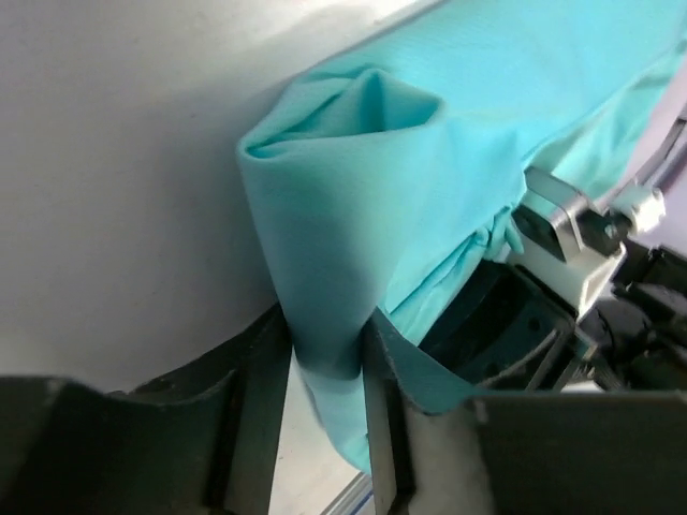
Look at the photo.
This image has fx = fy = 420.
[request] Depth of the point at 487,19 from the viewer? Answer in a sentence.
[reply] From where the picture was taken, the point at 487,19 is about 12.3 cm away.
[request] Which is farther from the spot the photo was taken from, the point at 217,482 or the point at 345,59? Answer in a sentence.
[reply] Comparing the point at 217,482 with the point at 345,59, the object at greater depth is the point at 345,59.
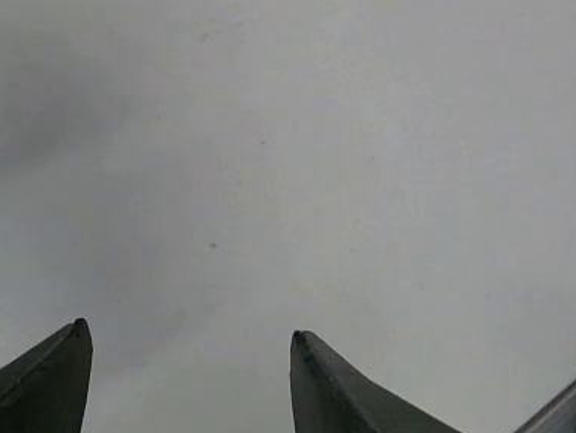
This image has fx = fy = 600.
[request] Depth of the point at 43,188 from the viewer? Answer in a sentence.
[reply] From where the picture was taken, the point at 43,188 is about 27.8 cm away.
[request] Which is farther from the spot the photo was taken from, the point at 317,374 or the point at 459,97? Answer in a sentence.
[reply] Comparing the point at 317,374 with the point at 459,97, the object at greater depth is the point at 459,97.
